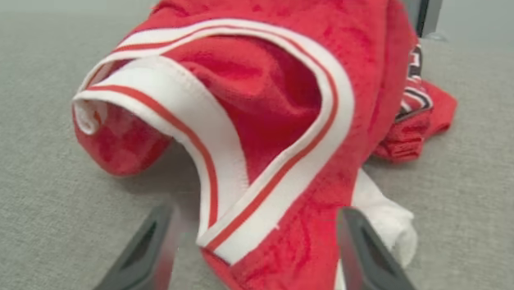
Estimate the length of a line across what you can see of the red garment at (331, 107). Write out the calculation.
True size ≈ 12.3 cm
Edges: (198, 230), (413, 33)
Apparent size = √((413 − 198)² + (230 − 33)²) = 292 px
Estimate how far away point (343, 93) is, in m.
0.148
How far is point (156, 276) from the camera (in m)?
0.086
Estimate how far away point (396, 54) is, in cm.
16.7
